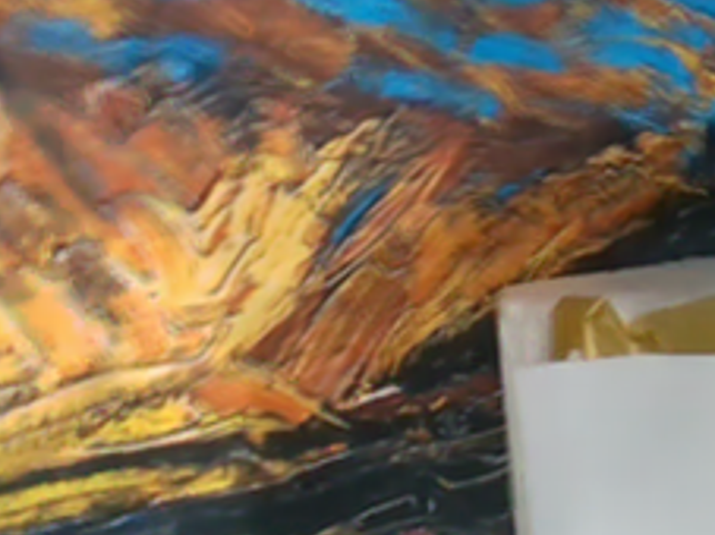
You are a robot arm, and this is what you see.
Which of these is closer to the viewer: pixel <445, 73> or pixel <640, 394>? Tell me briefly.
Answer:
The closer one is pixel <640, 394>.
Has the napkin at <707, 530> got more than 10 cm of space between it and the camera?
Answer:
Yes
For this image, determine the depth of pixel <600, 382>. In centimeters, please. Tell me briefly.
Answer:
Close to 26.7 cm.
